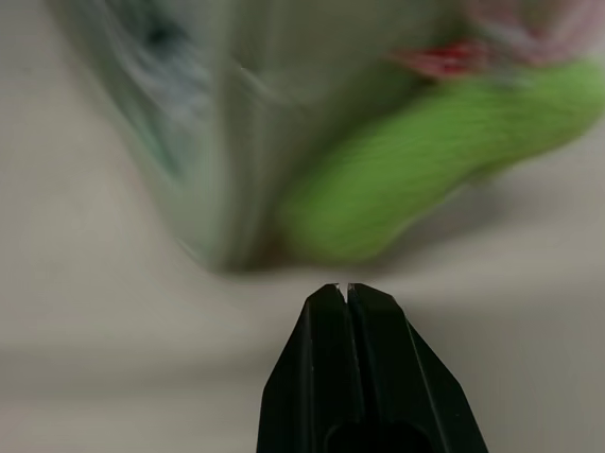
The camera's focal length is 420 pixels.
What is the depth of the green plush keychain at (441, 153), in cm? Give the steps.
Real size ≈ 2.2 cm
Edges: (412, 103), (460, 185)
Apparent size = √((460 - 412)² + (185 - 103)²) = 95 px
Distance = focal length × real size / apparent size = 420 × 2.2 / 95 = 9.7 cm
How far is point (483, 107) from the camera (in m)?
0.086
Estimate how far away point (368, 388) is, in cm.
6.4
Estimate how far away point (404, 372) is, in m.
0.065
